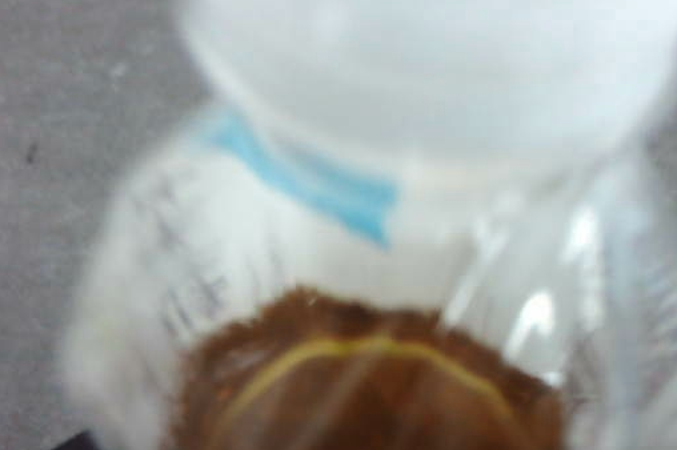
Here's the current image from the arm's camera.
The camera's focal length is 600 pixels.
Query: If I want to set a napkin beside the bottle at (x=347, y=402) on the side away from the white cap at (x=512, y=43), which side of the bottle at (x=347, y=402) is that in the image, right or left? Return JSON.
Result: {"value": "left"}
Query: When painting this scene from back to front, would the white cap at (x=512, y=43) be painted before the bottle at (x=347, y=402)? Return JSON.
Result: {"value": "yes"}
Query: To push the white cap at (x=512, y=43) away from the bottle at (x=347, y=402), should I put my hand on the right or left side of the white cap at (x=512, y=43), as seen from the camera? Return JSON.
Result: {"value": "left"}
